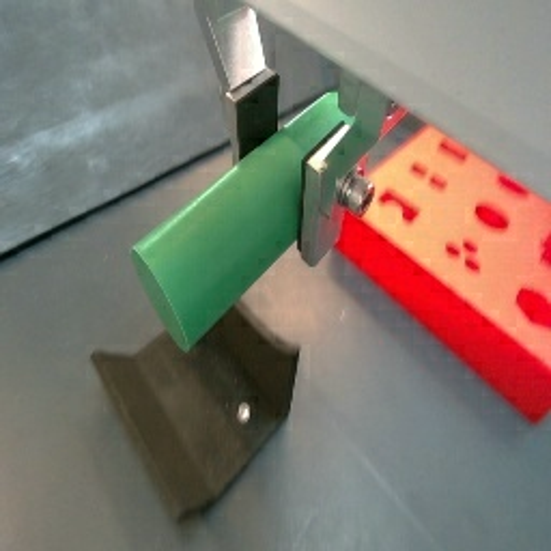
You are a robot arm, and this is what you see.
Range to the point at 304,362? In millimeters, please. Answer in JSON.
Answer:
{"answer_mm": 310}
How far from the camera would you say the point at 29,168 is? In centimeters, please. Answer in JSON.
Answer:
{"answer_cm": 36.3}
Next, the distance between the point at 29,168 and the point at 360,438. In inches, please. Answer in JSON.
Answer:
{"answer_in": 15.6}
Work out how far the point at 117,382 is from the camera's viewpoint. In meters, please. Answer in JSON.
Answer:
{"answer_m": 0.252}
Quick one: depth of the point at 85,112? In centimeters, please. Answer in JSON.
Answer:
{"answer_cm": 39.5}
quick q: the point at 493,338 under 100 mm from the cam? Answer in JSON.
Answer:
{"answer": false}
